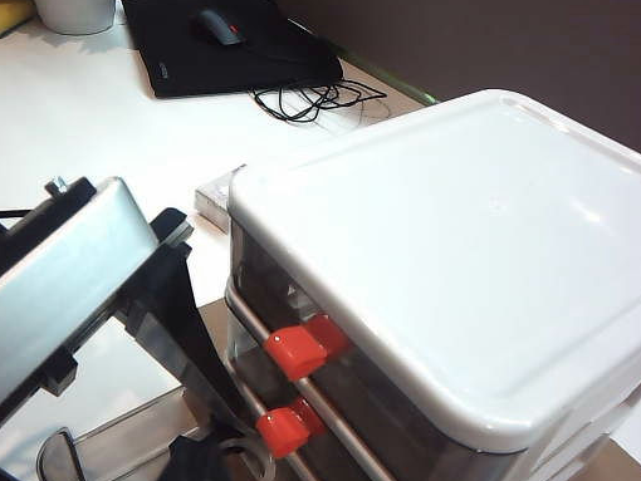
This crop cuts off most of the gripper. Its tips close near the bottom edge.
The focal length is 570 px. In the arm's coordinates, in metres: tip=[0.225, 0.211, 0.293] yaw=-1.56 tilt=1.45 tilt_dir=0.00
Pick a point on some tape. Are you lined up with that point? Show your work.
Tape: pixel (250, 462)
Spot straight below the gripper: below the picture
Offset right in the picture ≈ 0.021 m
Offset up in the picture ≈ 0.103 m
Picture right, in the arm's axes = (cos(yaw), sin(yaw)) = (cos(-1.56), sin(-1.56)) = (0.011, -1.000)
Picture up, in the arm's axes = (-sin(yaw), cos(yaw)) = (1.000, 0.011)
Move = offset right × picture right + offset up × picture up = 0.021 × (0.011, -1.000) + 0.103 × (1.000, 0.011) = (0.103, -0.020) m
New position = tip + move = (0.225, 0.211) + (0.103, -0.020) = (0.328, 0.191) m
Distance to move = √(0.103² + (-0.020)²) = 0.105 m
Lined up (within 0.02 m)? 0.105 ≥ 0.02, so no
